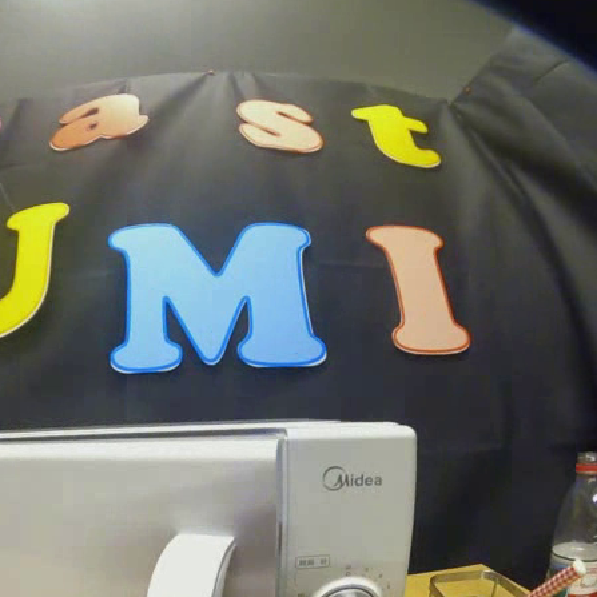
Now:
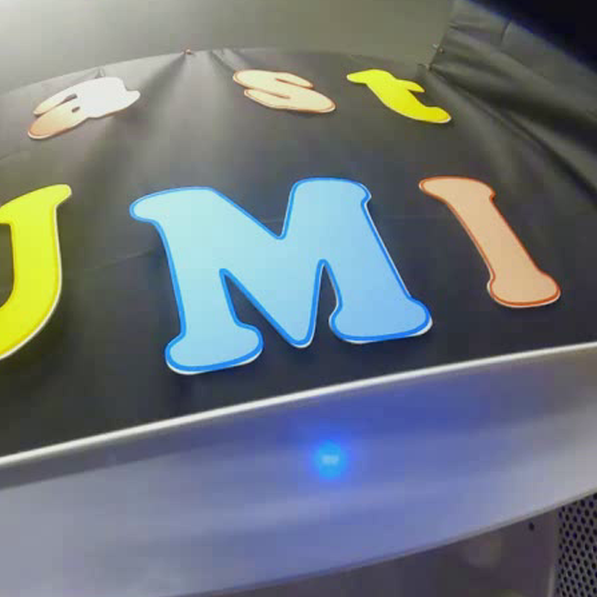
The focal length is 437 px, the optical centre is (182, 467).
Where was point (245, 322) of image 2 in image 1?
[172, 340]
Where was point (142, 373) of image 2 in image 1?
[96, 364]
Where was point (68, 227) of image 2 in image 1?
[62, 240]
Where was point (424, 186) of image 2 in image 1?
[370, 234]
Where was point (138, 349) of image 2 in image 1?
[96, 346]
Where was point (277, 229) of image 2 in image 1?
[217, 267]
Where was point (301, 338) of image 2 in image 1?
[211, 357]
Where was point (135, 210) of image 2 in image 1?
[112, 238]
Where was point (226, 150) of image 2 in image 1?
[204, 185]
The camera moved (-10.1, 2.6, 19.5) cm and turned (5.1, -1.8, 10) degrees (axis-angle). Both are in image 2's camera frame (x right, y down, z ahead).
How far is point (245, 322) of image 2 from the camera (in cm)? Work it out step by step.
Match in image 1: (172, 340)
Lens distortion: too large to triangulate
Depth by eye ~ 47.2 cm
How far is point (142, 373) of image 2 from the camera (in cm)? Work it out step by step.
Match in image 1: (96, 364)
Lens distortion: too large to triangulate
Depth by eye ~ 48.4 cm
